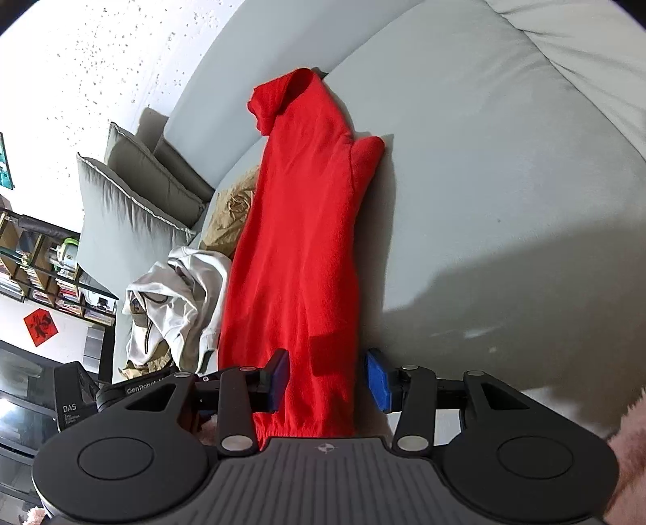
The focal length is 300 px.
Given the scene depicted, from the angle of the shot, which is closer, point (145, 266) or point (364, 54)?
point (364, 54)

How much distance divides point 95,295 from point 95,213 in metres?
1.28

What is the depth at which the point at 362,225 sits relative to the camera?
239mm

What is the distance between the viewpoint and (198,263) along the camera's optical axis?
40.9 centimetres

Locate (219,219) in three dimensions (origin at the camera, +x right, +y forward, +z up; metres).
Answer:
(-0.173, 0.445, 0.099)

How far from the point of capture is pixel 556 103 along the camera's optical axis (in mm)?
140

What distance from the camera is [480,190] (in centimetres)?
16.8

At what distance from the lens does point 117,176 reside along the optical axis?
70.8 cm

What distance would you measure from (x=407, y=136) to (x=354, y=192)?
0.280 feet

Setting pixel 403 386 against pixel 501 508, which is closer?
pixel 501 508

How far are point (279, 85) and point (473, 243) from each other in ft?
1.62

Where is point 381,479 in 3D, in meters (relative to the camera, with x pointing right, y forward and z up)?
(0.010, 0.046, -0.036)

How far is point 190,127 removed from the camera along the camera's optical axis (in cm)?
69.7

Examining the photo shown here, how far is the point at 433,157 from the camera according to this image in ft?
0.69

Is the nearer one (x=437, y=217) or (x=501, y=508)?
(x=501, y=508)

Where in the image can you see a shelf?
[36, 267]

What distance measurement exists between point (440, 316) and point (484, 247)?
4.7cm

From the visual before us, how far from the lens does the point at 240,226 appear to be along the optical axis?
0.44 meters
